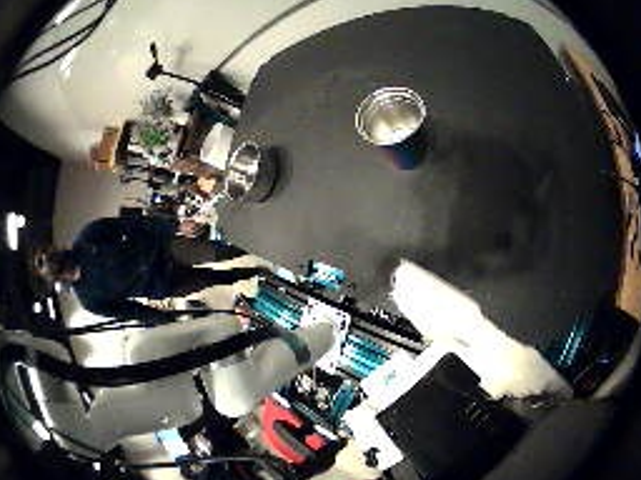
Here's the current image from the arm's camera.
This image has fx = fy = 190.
Q1. How far from the camera would you say the spot at (246, 148) is? Roughly is fine. Reply in plain English.
A1. It's about 548 mm away.

Q2. Report the depth value at the spot at (219, 153). Roughly is fine. Reply in plain English.
A2. The camera is 1080 mm from the spot at (219, 153).

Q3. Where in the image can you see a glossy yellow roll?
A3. No glossy yellow roll in view, so I can't say.

Q4. Locate a dark grey table with one point.
A4. (476, 198)

